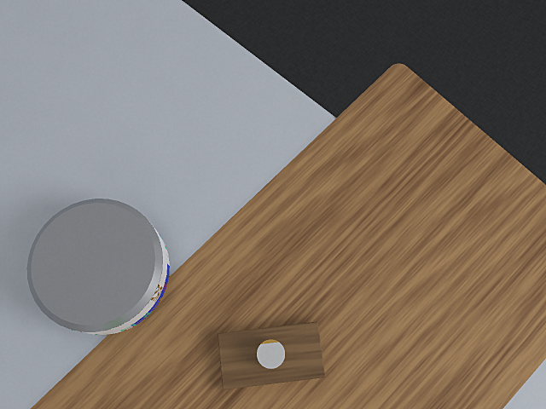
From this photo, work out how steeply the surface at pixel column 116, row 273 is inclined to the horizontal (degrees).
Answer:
0
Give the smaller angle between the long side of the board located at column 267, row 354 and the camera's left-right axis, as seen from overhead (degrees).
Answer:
7
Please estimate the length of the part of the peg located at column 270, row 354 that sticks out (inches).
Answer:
0.5
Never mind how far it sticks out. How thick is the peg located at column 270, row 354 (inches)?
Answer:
0.7
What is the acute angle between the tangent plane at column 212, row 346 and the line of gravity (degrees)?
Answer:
90
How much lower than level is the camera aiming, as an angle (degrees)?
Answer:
74
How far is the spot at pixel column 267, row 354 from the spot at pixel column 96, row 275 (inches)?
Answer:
4.6
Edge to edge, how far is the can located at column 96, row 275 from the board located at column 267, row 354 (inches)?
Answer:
1.7
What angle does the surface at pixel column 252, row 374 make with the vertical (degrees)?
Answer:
90
